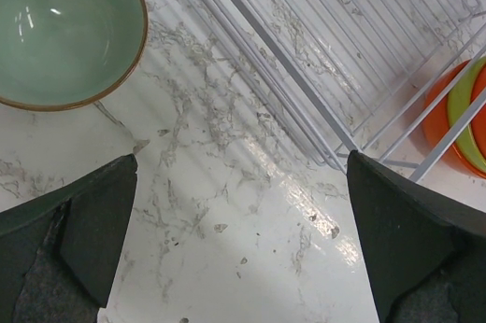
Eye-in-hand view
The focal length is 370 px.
> Which way, left or right, should the green bowl seen at (45, 16) be pushed, as seen from the camera, to bring it to the middle of the picture?
right
> Between the green bowl seen at (45, 16) and the image centre, which has the smaller pixel x-coordinate, the centre or the object?
the object
> To move the orange bowl seen at (435, 125) away from the middle of the image, do I slide it right or left?
right
